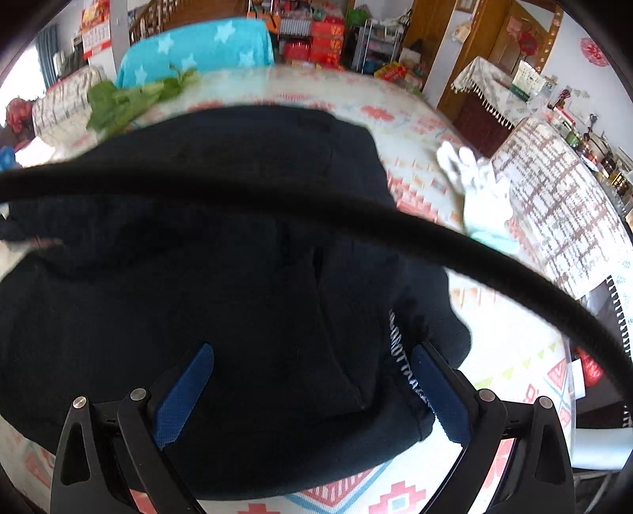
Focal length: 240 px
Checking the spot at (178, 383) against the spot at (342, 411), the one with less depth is the spot at (178, 383).
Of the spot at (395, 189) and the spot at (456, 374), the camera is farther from the spot at (395, 189).
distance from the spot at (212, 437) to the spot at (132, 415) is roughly 2.4 inches
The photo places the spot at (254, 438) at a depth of 3.8 inches.
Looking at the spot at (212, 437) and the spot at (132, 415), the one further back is the spot at (212, 437).
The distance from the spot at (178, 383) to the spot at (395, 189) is 8.9 inches.
